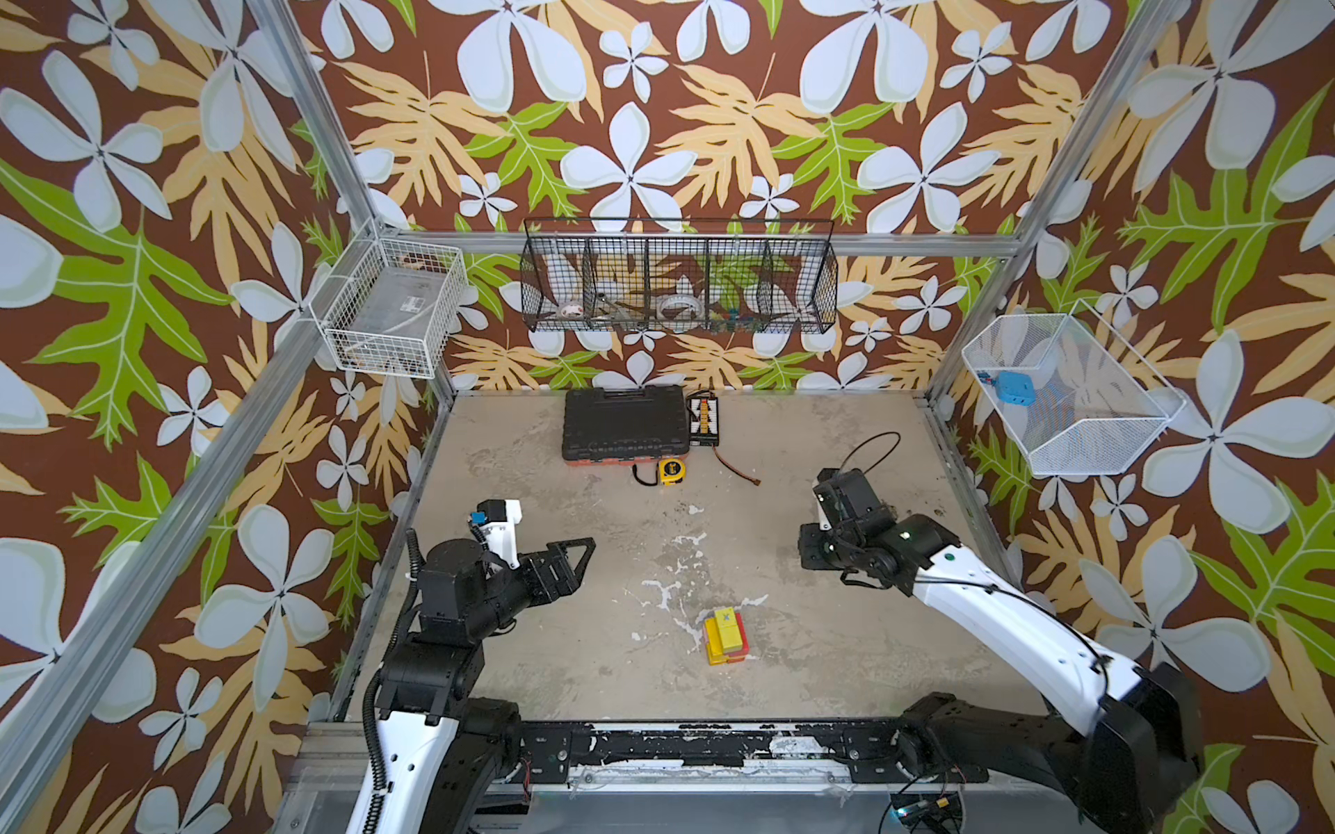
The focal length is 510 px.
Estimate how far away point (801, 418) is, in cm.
119.3
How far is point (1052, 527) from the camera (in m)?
0.89
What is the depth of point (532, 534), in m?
1.00
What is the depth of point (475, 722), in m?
0.66
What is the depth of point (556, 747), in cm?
76.3
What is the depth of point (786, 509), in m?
1.03
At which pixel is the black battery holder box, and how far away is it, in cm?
(704, 411), 116.5 cm
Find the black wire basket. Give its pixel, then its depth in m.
(750, 275), 0.983 m
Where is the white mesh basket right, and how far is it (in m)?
(1052, 383), 0.888 m
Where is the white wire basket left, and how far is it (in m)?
(396, 302), 0.879 m
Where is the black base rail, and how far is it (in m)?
(886, 751), 0.758 m
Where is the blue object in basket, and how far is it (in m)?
(1012, 388), 0.870 m
